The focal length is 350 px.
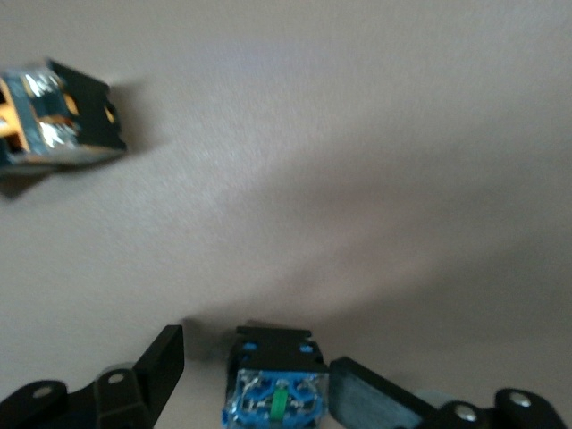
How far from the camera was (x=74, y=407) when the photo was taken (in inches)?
4.00

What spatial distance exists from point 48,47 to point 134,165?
0.207ft

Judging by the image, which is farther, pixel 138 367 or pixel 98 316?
pixel 98 316

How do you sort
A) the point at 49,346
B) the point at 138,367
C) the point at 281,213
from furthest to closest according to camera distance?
1. the point at 49,346
2. the point at 281,213
3. the point at 138,367

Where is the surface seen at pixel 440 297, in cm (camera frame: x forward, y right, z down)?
(14.1, 6.2, 3.3)

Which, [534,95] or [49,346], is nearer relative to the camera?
[534,95]

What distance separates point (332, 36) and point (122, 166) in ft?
0.340

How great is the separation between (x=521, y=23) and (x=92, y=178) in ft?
0.603

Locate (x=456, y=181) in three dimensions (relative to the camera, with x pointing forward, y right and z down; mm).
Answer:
(135, 66, -13)

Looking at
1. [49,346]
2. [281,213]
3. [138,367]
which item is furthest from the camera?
[49,346]

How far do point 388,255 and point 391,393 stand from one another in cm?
5.5

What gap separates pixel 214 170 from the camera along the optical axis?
5.78 inches

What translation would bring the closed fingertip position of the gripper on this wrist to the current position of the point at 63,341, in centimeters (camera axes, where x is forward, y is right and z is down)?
(0.1, -9.8, 0.1)

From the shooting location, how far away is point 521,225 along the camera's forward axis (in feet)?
0.441

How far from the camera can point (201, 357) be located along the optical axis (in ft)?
0.516

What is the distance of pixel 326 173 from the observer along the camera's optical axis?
0.141 meters

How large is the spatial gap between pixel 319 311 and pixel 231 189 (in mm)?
64

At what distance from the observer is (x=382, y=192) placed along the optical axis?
13.9 centimetres

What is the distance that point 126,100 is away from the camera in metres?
0.148

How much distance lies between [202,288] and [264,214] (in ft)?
0.143

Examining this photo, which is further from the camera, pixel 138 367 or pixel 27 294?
pixel 27 294

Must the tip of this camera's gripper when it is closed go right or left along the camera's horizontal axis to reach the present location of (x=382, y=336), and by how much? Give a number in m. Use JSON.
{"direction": "right", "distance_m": 0.051}

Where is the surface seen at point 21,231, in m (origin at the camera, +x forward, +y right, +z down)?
(0.161, -0.125, 0.008)

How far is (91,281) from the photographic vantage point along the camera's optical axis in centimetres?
16.0

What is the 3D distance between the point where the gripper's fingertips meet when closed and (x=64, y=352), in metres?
0.098

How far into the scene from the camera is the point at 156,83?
0.145m

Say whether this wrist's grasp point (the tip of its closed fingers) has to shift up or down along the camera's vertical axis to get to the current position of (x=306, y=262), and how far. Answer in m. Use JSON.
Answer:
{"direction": "up", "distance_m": 0.040}
